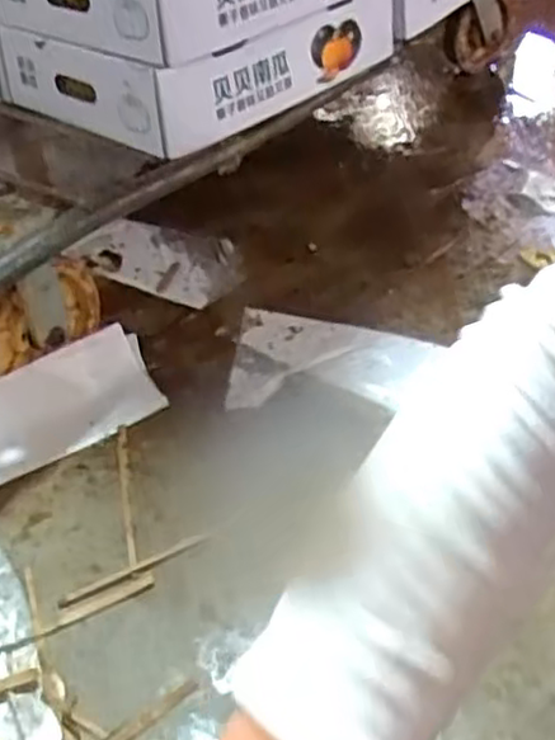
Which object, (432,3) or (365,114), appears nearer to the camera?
(432,3)

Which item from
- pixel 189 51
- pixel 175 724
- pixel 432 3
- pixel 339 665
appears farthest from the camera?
pixel 432 3

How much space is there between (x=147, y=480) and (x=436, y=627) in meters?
0.46

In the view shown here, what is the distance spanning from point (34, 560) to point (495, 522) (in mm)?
460

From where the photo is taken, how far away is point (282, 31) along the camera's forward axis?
774 millimetres

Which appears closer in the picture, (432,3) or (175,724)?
(175,724)

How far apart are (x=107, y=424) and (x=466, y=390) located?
0.50 metres

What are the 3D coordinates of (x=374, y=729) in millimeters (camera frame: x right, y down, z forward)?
(29, 105, 257)

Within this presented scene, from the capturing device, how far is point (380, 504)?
28.7cm

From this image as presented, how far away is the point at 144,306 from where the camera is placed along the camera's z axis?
88.1cm

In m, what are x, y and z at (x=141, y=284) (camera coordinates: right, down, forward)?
(-0.145, -0.092, 0.900)

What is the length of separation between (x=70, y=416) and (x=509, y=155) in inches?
26.06

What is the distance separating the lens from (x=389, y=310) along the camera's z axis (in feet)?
2.79

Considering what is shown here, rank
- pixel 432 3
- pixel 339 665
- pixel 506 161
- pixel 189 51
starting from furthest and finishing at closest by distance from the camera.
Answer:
pixel 506 161 → pixel 432 3 → pixel 189 51 → pixel 339 665

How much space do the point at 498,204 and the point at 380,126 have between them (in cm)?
22.5

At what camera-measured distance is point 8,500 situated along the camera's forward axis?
696 millimetres

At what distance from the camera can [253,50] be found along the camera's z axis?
76.2 centimetres

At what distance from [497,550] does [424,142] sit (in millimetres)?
887

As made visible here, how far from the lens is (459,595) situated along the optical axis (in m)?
0.27

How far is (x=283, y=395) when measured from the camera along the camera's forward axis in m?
0.75

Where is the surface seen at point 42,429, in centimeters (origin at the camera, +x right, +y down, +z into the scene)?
(-20.0, 5.0, 73.2)

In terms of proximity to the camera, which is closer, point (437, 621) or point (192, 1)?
point (437, 621)

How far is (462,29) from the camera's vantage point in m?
1.14
